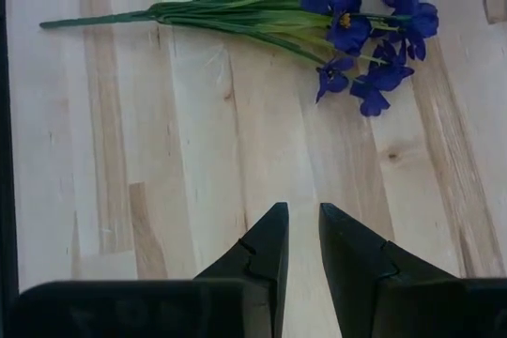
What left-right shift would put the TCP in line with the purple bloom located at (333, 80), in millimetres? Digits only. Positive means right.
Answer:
24
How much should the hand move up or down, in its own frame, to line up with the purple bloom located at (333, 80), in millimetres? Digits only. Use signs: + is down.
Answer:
-39
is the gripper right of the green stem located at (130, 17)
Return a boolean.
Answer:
true
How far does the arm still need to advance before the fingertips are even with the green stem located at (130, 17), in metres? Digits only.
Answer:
0.160
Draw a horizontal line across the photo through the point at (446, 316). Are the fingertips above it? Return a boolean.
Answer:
true
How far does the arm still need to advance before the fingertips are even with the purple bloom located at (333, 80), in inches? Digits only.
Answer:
4.3
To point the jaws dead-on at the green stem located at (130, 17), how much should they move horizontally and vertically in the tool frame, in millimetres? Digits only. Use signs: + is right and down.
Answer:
[-126, -82]
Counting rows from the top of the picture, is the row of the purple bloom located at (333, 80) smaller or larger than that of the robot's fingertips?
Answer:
smaller
